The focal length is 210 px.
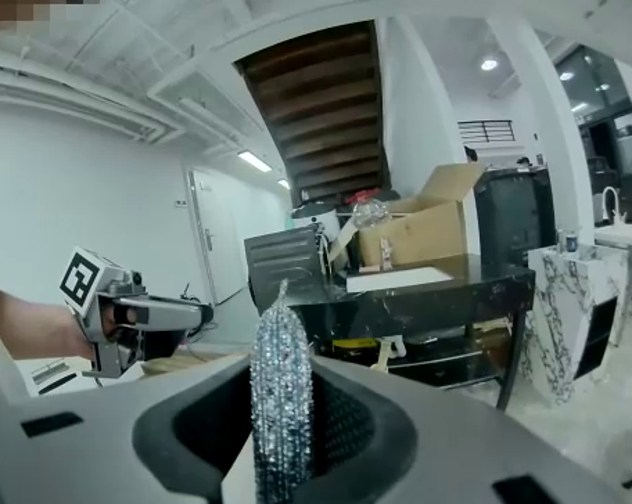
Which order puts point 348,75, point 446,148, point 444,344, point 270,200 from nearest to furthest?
point 444,344 < point 446,148 < point 348,75 < point 270,200

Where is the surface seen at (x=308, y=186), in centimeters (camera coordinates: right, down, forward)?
(-9.8, -96.5, 300.3)

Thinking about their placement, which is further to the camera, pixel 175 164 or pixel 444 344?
pixel 175 164

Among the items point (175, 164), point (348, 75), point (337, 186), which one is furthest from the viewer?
point (337, 186)

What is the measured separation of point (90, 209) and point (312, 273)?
6.535 ft

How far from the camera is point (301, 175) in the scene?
295.2 centimetres

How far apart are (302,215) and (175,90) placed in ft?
6.177

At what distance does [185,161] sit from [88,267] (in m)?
3.094

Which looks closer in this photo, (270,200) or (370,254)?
(370,254)

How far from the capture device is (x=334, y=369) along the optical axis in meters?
0.086

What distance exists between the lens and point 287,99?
195.1 centimetres

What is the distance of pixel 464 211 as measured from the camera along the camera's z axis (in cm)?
126.0

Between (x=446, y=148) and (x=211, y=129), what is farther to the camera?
(x=211, y=129)

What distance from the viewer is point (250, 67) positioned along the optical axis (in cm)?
153.0

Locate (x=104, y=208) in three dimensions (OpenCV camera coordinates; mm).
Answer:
(-1909, -422, 1323)

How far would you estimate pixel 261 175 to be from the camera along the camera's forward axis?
4449mm

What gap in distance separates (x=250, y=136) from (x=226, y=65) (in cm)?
159.4

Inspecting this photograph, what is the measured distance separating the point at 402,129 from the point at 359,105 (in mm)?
539

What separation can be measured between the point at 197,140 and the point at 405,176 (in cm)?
291.0

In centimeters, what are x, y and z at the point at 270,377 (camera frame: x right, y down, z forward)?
(-1.7, 5.1, 7.6)

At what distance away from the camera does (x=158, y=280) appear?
1.859 metres

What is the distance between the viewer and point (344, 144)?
2424 millimetres

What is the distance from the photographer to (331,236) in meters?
2.095
